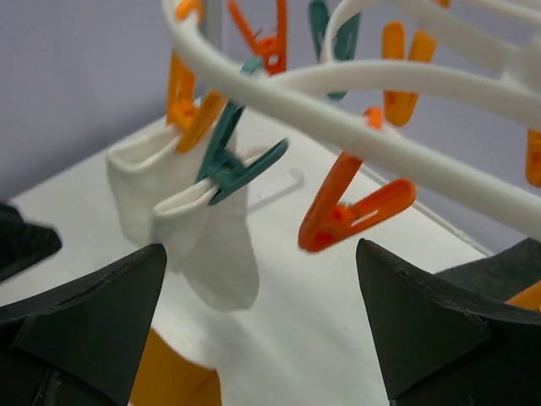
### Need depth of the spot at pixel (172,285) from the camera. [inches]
Approximately 19.3in.

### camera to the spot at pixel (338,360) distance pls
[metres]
Roughly 0.452m.

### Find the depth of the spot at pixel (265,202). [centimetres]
Estimated at 59.2cm.

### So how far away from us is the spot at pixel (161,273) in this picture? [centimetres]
It's about 14.4cm away.

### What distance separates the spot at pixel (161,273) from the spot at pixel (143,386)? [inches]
It comes to 13.7in.

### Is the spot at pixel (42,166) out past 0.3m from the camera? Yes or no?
yes

